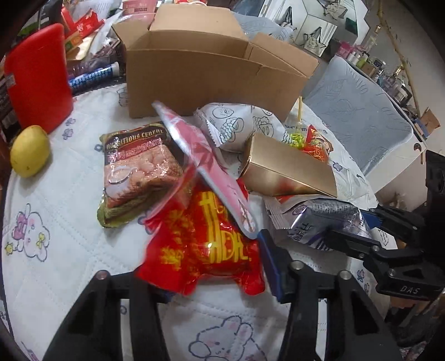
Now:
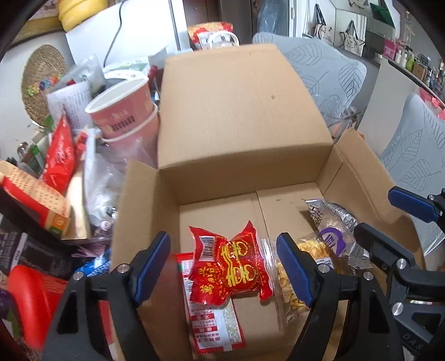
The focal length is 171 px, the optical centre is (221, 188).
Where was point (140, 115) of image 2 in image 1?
[149, 9]
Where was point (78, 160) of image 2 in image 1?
[94, 29]
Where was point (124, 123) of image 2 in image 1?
[141, 9]
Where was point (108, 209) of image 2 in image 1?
[111, 41]
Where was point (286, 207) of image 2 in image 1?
hidden
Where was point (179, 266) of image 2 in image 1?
hidden
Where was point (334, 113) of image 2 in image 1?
hidden
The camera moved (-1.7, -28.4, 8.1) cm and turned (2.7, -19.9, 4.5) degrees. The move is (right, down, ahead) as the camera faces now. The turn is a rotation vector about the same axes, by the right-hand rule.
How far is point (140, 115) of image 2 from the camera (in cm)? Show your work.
In image 1: (149, 9)
Lens distortion: too large to triangulate
Depth ≈ 16.7 cm
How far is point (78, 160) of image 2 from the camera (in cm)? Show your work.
In image 1: (94, 29)
Lens distortion: too large to triangulate
Depth ≈ 19.1 cm
